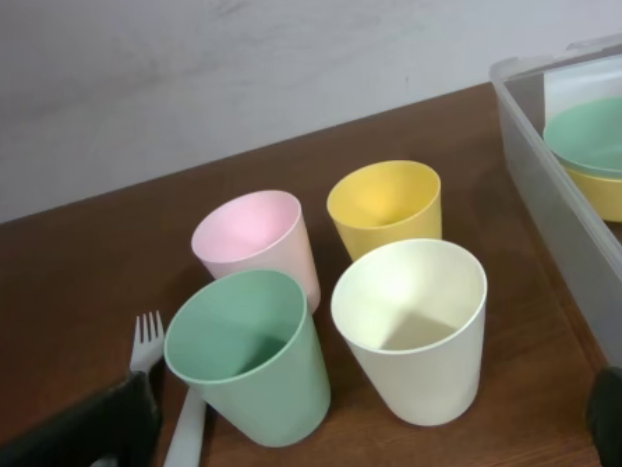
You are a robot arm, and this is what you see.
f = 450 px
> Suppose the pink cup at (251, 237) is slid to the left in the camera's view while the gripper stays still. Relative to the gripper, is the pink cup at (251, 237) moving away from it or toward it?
away from it
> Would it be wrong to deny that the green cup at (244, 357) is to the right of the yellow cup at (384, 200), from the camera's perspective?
no
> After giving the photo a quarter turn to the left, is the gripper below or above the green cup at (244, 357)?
above
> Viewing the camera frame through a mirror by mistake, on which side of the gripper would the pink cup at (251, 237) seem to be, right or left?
right
